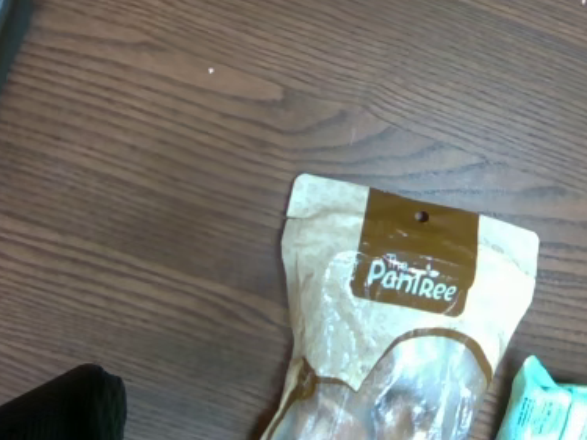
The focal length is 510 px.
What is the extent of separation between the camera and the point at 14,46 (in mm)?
309

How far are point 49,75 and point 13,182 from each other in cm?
6.5

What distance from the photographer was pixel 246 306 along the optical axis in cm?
30.5

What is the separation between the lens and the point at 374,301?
0.28 meters

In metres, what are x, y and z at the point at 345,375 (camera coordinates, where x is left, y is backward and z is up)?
(-0.028, -0.270, -0.082)

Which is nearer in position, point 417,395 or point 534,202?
point 417,395

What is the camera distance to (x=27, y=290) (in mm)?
309

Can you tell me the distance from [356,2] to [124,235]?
0.20 m

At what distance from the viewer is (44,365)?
1.011 ft

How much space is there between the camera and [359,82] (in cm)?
30.7

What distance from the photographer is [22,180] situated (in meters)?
0.31

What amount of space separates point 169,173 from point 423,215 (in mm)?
150

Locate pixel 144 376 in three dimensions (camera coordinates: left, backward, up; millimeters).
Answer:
(84, -306, -90)

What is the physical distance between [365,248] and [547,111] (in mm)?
149

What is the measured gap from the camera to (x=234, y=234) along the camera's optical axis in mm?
306

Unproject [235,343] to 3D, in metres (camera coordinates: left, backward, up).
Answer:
(0.033, -0.305, -0.072)

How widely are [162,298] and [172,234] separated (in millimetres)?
38

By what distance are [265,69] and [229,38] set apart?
0.03 meters

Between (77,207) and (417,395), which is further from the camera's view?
(77,207)

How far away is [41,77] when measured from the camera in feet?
1.02

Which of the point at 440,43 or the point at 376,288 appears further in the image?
the point at 440,43
